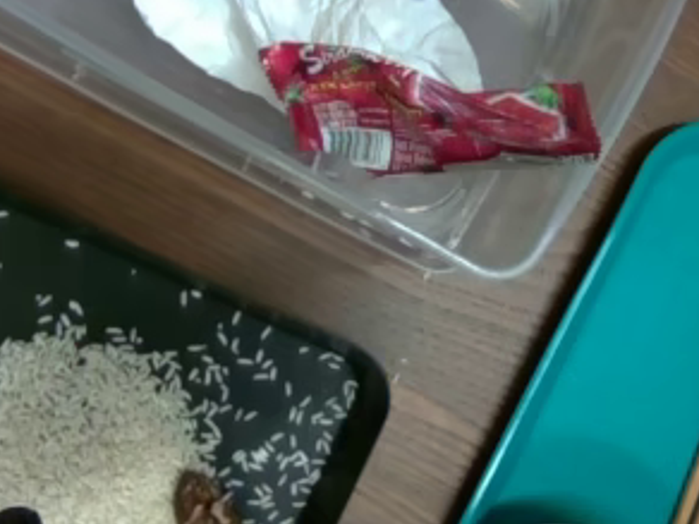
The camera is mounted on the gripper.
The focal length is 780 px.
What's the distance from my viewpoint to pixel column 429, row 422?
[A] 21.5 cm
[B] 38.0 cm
B
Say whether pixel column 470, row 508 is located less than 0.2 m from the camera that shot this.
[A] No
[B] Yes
A
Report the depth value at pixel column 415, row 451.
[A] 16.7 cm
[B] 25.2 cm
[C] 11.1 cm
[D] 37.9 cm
D
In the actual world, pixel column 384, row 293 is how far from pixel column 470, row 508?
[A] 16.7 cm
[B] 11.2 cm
B
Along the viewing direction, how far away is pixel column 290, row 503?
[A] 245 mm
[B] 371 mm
B
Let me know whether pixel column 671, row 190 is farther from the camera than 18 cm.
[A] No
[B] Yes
B
